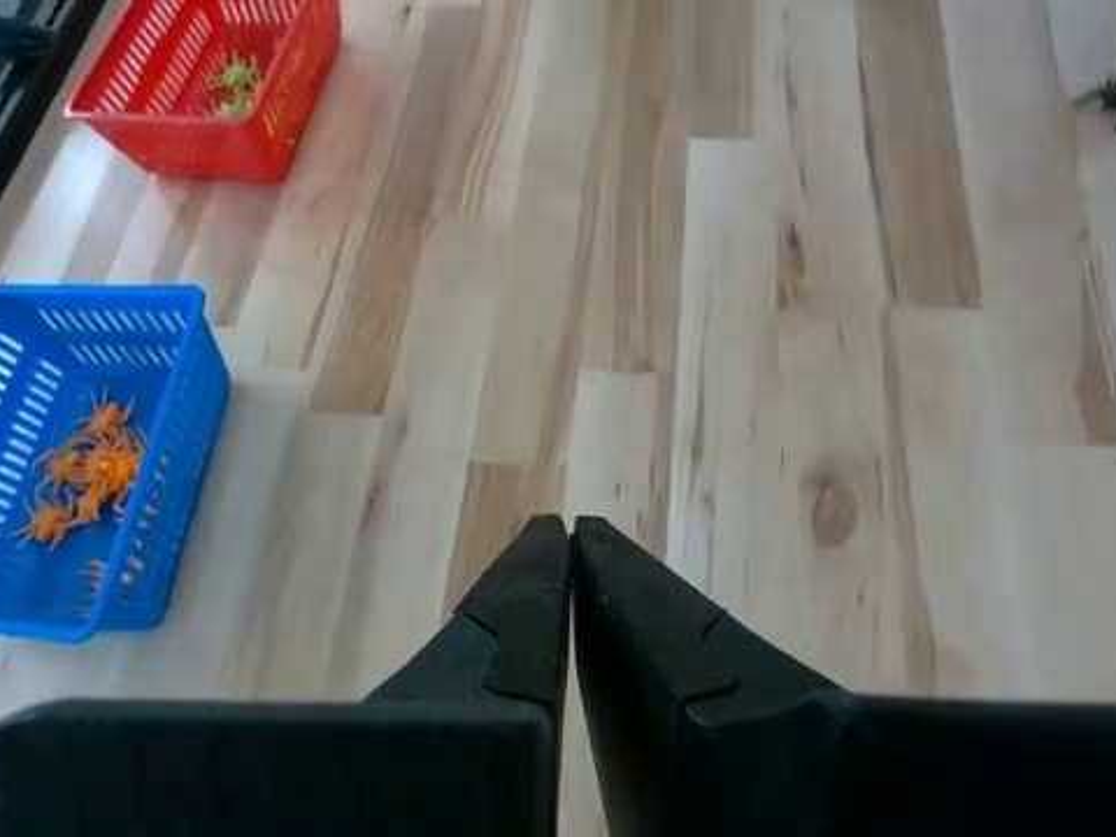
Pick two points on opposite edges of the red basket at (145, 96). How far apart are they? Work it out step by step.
Real span ≈ 13.0 cm
Edges: (77, 90), (319, 90)
Span in pixels = 319 − 77 = 242 px
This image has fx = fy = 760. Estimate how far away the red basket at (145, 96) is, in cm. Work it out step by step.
Distance from the camera = focal length × real span ÷ span in pixels = 760 × 13.0 ÷ 242 = 40.8 cm
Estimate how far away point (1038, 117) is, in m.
0.374
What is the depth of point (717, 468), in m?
0.319
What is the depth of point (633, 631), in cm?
7.2
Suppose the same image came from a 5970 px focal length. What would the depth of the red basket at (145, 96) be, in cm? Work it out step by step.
Distance from the camera = focal length × real span ÷ span in pixels = 5970 × 13.0 ÷ 242 = 320.7 cm
